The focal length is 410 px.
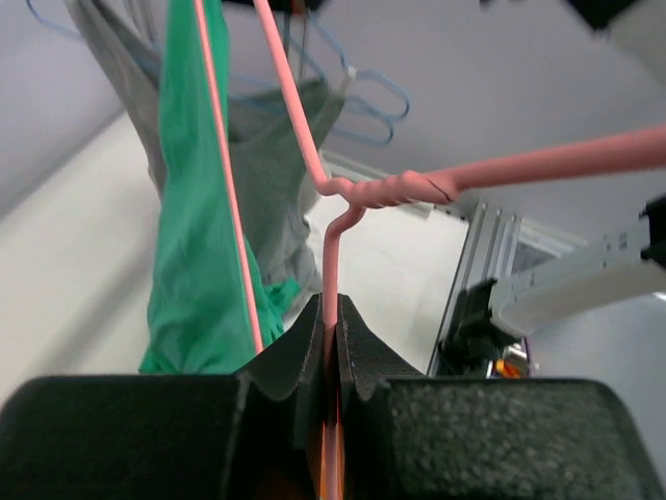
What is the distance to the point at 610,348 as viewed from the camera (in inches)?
26.25

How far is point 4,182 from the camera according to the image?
25.49 inches

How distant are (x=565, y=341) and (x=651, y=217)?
1.190 ft

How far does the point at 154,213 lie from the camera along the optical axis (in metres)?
0.687

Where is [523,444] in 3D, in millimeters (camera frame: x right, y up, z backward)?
(14, -14, -30)

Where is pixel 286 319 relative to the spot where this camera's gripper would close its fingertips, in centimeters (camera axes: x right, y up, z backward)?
(-7.1, -7.7, -46.6)

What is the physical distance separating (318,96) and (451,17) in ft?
1.036

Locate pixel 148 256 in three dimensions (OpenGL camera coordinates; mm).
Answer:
(-295, 0, -641)

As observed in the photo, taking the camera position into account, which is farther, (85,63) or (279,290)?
(85,63)

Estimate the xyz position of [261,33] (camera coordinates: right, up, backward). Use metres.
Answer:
(-0.123, 0.371, -0.675)

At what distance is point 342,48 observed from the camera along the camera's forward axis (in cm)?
65.3

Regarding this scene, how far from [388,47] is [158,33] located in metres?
0.468

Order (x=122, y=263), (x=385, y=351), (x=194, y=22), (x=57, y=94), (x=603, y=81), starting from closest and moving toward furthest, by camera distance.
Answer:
(x=385, y=351)
(x=194, y=22)
(x=603, y=81)
(x=122, y=263)
(x=57, y=94)

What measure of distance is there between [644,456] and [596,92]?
0.674 m

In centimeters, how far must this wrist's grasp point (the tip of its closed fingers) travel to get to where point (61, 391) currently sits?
11.8

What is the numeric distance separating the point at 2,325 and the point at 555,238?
91.4 cm

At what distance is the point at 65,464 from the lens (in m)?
0.030

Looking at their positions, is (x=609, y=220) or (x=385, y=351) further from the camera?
(x=609, y=220)

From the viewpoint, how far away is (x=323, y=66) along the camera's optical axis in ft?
2.276

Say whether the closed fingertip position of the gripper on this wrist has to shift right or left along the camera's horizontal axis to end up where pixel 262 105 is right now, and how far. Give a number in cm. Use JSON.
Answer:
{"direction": "left", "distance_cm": 7.4}

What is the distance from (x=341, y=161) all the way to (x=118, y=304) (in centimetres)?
44.5

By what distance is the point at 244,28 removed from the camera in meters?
0.683

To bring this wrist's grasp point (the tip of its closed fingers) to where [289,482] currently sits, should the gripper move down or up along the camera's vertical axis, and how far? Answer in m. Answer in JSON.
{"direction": "down", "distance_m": 0.019}

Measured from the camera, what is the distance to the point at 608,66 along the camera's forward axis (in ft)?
1.740

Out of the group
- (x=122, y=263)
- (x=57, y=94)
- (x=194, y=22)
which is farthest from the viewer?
(x=57, y=94)

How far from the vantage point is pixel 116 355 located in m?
0.556

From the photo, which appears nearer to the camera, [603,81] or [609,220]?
[603,81]
